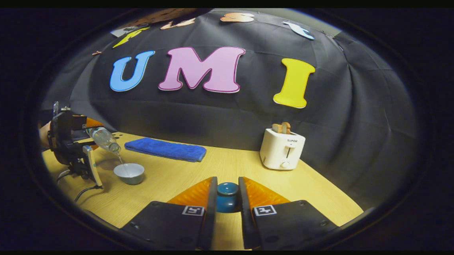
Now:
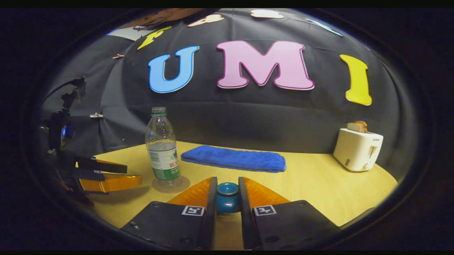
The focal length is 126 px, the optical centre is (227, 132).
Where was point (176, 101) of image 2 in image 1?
[127, 99]
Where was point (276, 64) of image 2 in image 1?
[209, 70]
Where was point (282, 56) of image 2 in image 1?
[217, 62]
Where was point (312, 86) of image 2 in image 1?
[237, 90]
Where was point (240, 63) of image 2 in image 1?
[179, 68]
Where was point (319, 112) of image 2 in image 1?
[244, 112]
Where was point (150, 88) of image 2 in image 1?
[109, 87]
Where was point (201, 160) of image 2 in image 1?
[138, 148]
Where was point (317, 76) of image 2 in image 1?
[247, 79]
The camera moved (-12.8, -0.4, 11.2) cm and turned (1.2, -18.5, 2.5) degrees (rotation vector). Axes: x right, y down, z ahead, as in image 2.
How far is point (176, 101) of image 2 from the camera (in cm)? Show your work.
Match in image 1: (127, 99)
Lens distortion: too large to triangulate
Estimated depth ≈ 59.5 cm
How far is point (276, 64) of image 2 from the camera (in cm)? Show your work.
Match in image 1: (209, 70)
Lens distortion: too large to triangulate
Estimated depth ≈ 41.5 cm
